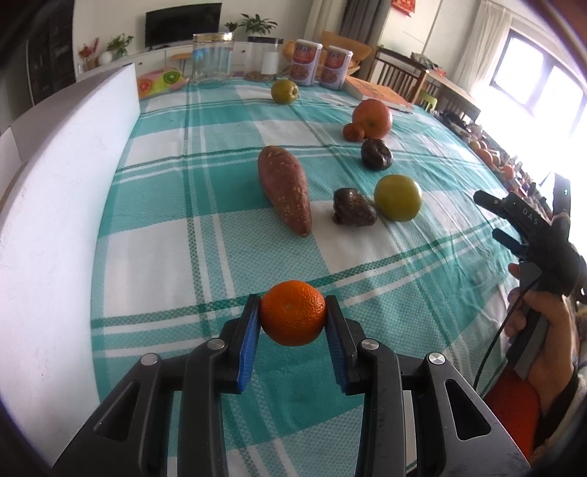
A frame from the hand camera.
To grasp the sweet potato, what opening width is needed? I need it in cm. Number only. 3
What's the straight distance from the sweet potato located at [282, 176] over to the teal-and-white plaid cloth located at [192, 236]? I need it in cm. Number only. 9
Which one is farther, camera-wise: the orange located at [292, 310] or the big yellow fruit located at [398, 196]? big yellow fruit
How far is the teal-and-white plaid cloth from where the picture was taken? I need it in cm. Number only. 17
